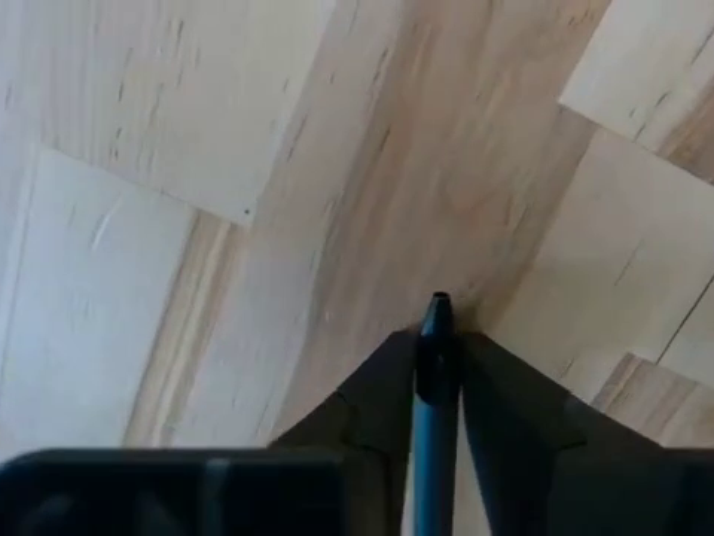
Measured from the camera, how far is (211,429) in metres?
0.112

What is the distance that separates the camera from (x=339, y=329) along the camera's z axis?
0.330 ft

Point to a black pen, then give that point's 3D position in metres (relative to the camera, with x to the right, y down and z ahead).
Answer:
(436, 350), at (0.016, 0.017, 0.097)

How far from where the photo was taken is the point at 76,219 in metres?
0.094

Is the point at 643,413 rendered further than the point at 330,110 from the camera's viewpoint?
Yes

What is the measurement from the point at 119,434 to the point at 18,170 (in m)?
0.060

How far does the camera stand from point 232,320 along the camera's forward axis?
0.332 ft

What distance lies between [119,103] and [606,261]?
0.094 meters

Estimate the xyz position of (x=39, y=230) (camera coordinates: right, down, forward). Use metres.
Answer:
(-0.059, -0.007, 0.095)

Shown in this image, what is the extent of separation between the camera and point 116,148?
0.291 ft

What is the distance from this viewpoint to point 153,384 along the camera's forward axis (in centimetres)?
10.7

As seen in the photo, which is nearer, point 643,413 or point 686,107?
point 686,107

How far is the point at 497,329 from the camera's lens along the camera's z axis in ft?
0.325

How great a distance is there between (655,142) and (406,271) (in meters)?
0.052

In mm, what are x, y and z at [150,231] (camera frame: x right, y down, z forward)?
(-39, -7, 95)

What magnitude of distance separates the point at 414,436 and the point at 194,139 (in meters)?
0.074

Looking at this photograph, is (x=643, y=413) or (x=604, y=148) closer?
(x=604, y=148)

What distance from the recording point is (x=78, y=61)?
84 mm
